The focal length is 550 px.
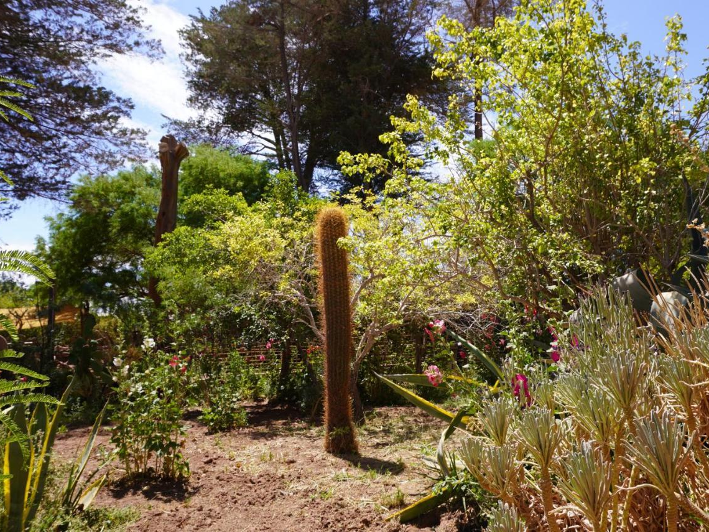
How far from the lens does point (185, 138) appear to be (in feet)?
57.1

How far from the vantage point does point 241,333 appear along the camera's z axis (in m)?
9.09

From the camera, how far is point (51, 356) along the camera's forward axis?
9.97 m

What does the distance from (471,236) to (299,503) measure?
7.93 feet

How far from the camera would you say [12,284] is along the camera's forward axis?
596 inches

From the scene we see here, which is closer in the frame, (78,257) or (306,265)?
(306,265)

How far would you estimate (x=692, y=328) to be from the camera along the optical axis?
44.2 inches

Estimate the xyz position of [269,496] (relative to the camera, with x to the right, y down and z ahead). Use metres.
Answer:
(-0.65, 1.77, 4.20)

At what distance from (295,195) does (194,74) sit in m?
9.57

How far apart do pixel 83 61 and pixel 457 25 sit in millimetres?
10566

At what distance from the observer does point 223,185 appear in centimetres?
1545

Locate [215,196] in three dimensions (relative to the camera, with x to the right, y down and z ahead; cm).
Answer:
(-275, -137, 1090)

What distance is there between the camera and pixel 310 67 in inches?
639

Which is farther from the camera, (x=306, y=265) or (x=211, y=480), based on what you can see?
(x=306, y=265)

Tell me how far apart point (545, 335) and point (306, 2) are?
44.7 ft

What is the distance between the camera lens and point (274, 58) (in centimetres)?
1634

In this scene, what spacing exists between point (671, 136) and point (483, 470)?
12.2ft

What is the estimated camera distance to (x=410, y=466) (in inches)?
191

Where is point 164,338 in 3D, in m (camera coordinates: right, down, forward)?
(-2.84, 1.09, 8.24)

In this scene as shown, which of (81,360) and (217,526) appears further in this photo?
(81,360)

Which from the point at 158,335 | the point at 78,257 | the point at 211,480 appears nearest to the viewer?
the point at 211,480

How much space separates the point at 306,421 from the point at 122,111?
9.32 meters

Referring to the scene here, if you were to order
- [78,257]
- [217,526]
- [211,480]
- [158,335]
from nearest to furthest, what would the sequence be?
1. [217,526]
2. [211,480]
3. [158,335]
4. [78,257]
